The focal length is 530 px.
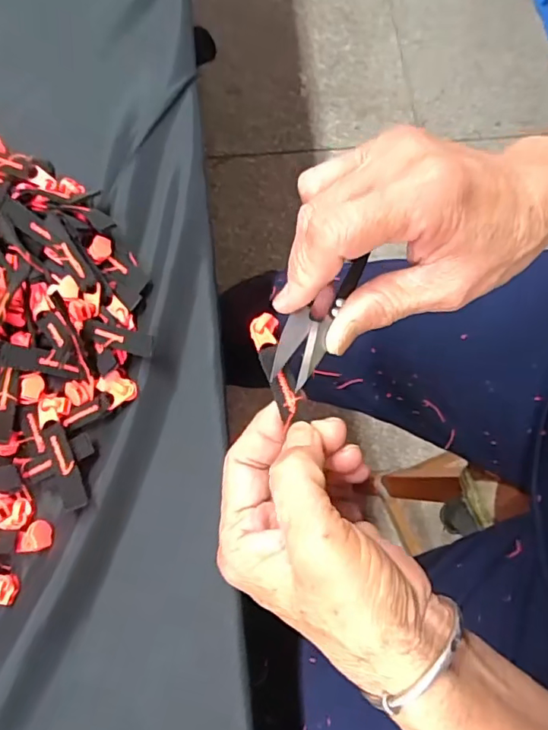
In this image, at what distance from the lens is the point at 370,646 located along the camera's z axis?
7.63 inches

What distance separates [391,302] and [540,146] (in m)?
0.110

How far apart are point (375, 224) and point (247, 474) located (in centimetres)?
12.0

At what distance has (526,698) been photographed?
0.732 feet

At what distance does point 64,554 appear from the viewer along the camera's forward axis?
26.4 cm

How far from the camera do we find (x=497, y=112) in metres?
1.258

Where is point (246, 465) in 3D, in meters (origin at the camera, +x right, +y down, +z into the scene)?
(-0.012, 0.045, 0.239)

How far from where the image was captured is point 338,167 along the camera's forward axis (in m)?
0.232

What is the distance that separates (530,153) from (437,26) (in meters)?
1.340

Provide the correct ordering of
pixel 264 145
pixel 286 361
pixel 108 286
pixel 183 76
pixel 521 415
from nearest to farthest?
pixel 286 361 < pixel 108 286 < pixel 183 76 < pixel 521 415 < pixel 264 145

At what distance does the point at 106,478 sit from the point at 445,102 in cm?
130.1

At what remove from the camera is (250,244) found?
45.32 inches

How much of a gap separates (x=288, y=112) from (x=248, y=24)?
329mm

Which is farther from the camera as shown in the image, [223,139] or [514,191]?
[223,139]

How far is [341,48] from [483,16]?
0.379 metres

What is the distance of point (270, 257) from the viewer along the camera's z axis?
1.158 meters

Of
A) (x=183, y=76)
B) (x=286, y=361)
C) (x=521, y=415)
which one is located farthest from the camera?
(x=521, y=415)

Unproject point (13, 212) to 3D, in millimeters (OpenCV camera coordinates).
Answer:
(-144, -85, 294)

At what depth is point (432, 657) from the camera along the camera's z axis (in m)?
0.198

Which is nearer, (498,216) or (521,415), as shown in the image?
(498,216)

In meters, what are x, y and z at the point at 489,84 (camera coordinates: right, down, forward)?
(0.520, -0.675, 1.280)

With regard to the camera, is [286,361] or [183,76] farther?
[183,76]

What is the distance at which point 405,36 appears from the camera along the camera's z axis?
129.8cm
